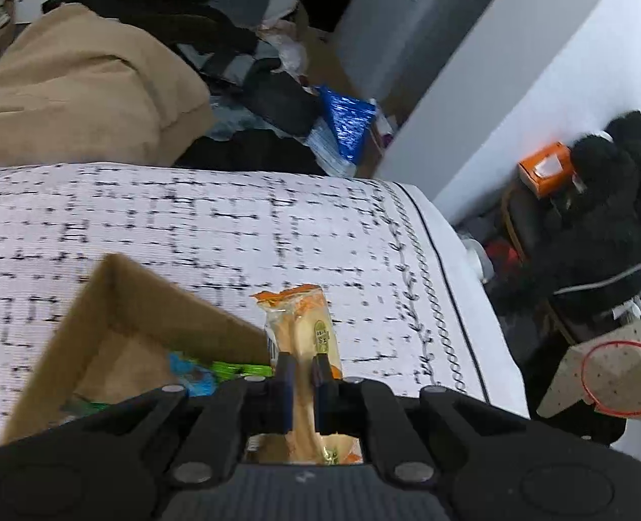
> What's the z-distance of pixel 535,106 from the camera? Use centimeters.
67.2
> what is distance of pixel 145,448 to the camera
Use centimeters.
6.1
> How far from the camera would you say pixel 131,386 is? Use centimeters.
25.4
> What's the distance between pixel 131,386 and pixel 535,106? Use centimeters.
85.9
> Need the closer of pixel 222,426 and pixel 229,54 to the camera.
pixel 222,426
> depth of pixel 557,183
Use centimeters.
79.2
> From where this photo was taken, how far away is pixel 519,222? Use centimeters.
79.6
